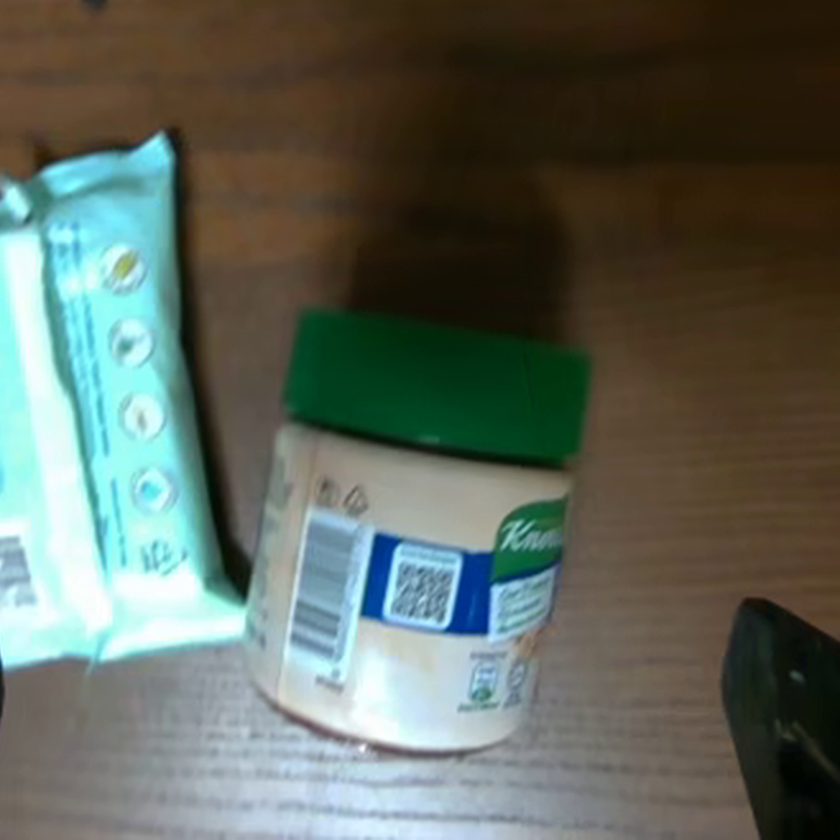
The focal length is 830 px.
If a card slides sideways across the lens and the jar is still visible after the teal packet at pixel [37, 292] is hidden, which side did the card come from, right or left?
Answer: Left
To swap the jar and the teal packet at pixel [37, 292], which way should someone at the camera slide the teal packet at pixel [37, 292], left or right?
Answer: Right
